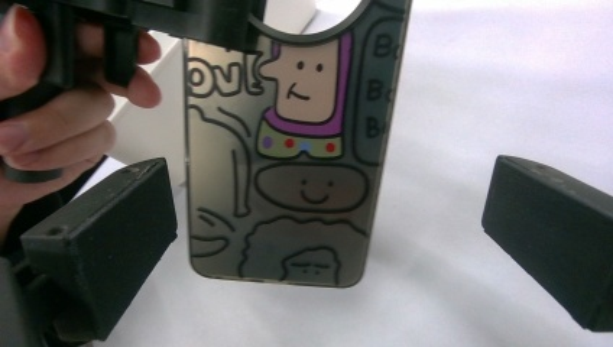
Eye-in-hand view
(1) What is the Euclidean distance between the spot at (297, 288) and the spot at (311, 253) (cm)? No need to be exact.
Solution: 7 centimetres.
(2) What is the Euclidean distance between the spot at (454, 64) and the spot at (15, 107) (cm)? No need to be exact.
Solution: 25 centimetres.
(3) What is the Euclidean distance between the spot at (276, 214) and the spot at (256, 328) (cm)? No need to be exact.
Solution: 11 centimetres.
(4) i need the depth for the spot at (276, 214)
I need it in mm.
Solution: 128 millimetres.
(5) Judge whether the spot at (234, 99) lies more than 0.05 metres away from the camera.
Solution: Yes.
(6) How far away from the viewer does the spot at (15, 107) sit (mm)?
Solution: 138 millimetres.
